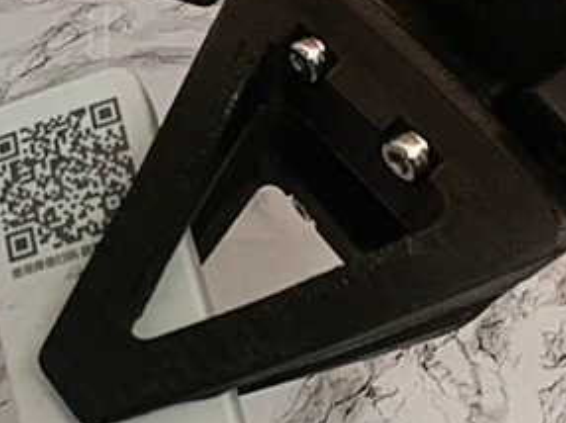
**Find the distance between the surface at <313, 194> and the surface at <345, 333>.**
4.3 centimeters or so.

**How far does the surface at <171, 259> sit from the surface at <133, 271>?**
It comes to 0.7 centimeters.

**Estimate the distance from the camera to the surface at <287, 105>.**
Looks like 11.3 centimeters.

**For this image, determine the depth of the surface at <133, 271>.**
Estimated at 9.9 centimeters.

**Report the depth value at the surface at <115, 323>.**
9.7 centimeters from the camera.

